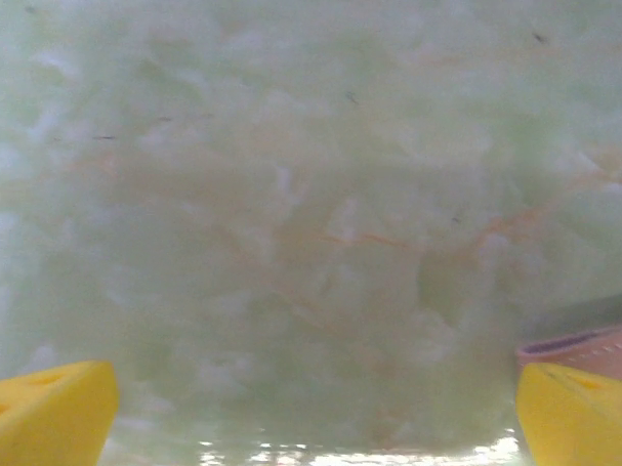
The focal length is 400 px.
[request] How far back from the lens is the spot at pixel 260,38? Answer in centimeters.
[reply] 10.8 centimeters
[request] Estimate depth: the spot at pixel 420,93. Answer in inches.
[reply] 4.2 inches
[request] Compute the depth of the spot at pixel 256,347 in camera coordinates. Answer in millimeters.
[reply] 108 millimeters
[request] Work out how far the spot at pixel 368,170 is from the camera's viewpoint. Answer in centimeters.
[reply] 10.8 centimeters
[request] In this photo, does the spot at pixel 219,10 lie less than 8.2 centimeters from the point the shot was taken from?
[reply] no
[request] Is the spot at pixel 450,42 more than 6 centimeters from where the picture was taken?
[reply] yes
